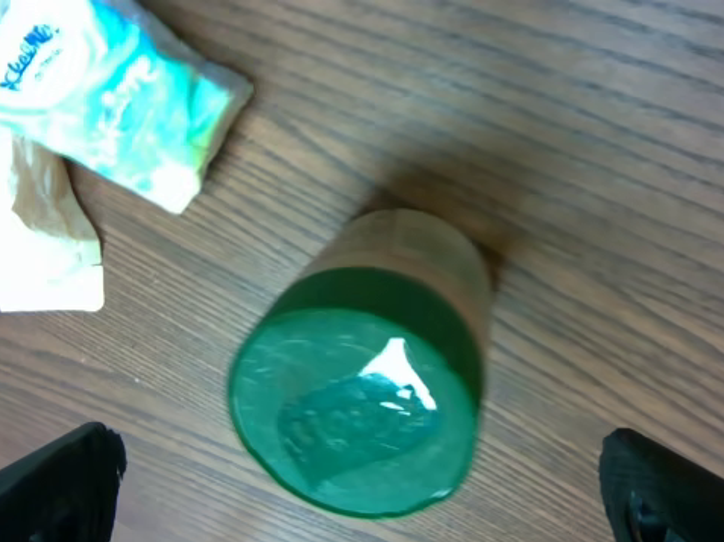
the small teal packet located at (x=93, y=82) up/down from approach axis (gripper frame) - 6 cm up
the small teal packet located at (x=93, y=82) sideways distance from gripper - 9 cm left
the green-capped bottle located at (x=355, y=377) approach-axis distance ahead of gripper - 2 cm
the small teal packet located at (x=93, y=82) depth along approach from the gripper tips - 9 cm
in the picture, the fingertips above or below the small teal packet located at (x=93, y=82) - below
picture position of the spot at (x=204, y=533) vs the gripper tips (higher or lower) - lower
